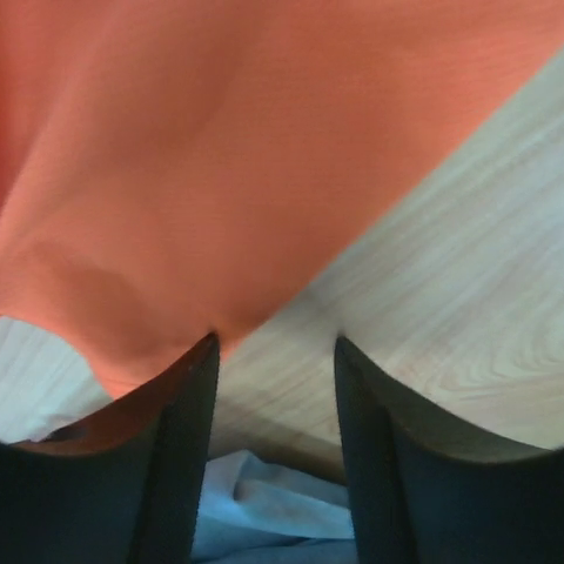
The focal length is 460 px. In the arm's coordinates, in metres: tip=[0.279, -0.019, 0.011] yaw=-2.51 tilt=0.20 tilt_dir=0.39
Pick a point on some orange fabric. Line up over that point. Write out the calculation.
Orange fabric: pixel (128, 175)
Going straight down, the gripper lands at: (277, 340)
Offset right in the picture: about -0.035 m
Offset up in the picture: about 0.063 m
Picture right, in the arm's axes = (cos(yaw), sin(yaw)) = (cos(-2.51), sin(-2.51)) = (-0.807, -0.590)
Picture up, in the arm's axes = (-sin(yaw), cos(yaw)) = (0.590, -0.807)
Move = offset right * picture right + offset up * picture up = -0.035 * (-0.807, -0.590) + 0.063 * (0.590, -0.807) = (0.065, -0.030) m
New position = tip + move = (0.279, -0.019) + (0.065, -0.030) = (0.344, -0.049) m
Distance to move = sqrt(0.065^2 + (-0.030)^2) = 0.072 m
Already lined up (within 0.02 m)? 0.072 >= 0.02, so no
